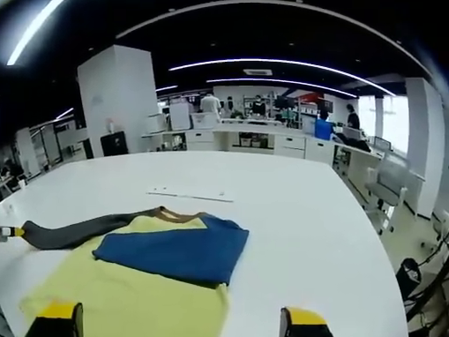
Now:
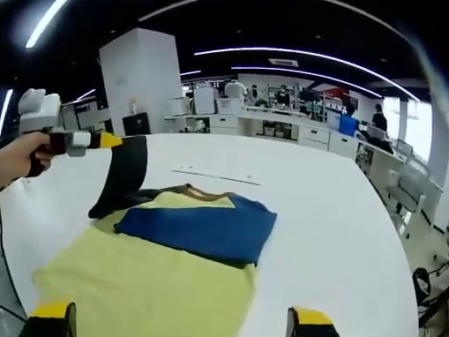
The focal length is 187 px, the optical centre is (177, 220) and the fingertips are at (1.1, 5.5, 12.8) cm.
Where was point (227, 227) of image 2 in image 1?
[199, 248]
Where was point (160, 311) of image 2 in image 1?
[139, 333]
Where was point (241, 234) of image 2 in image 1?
[213, 254]
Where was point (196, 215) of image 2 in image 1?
[169, 238]
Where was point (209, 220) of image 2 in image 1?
[182, 243]
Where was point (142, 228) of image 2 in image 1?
[118, 253]
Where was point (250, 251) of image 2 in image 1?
[222, 271]
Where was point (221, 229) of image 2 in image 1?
[194, 251]
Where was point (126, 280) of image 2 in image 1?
[106, 305]
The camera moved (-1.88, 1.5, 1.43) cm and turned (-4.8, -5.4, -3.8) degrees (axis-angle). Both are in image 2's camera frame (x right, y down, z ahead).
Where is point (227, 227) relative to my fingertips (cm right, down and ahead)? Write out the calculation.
Same point in image 1: (199, 248)
Lens distortion: small
Without the rotation = (199, 248) rotated by (4.8, 5.4, 3.8) degrees = (215, 234)
Disparity in x = 215 - 227 = -12 px
Pixels from centre = 215 - 177 = 38 px
Depth = (focal length × move right - pixels from centre × move ahead) / disparity = (187 × (-1.88) - 38 × 1.43) / (-12) = (-351.56 - 54.34) / (-12) = -405.9 / (-12) = 33.8 cm
Right of the camera ≈ 9.2 cm
Down from the camera ≈ 1.2 cm
From the fingertips = (right, down, depth) - fingertips = (9.2, 1.2, 33.8) - (1.1, 5.5, 12.8) = (8.1, -4.3, 21.0) cm
Would the fingertips close on that exact spot? no
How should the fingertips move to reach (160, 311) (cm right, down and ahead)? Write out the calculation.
Same point in image 1: (139, 333)
Lens distortion: too large to triangulate
Depth by eye ≈ 22.2 cm
Right of the camera ≈ -2.2 cm
Down from the camera ≈ 11.8 cm
From the fingertips = (right, down, depth) - fingertips = (-2.2, 11.8, 22.2) - (1.1, 5.5, 12.8) = (-3.3, 6.3, 9.4) cm
Would the fingertips close on that exact spot? no
